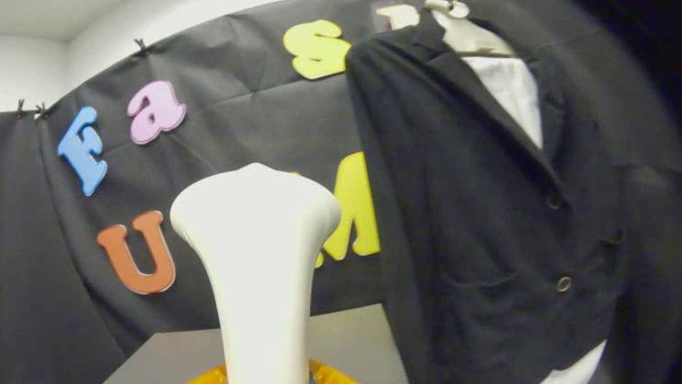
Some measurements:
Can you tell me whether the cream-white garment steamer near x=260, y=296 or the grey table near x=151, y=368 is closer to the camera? The cream-white garment steamer
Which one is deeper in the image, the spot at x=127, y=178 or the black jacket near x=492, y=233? The spot at x=127, y=178
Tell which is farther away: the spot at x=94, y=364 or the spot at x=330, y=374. The spot at x=94, y=364
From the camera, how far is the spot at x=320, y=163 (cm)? 75.0 centimetres
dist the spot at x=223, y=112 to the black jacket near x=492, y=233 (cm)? 71.7 centimetres
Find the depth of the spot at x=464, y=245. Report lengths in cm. 30.3 centimetres
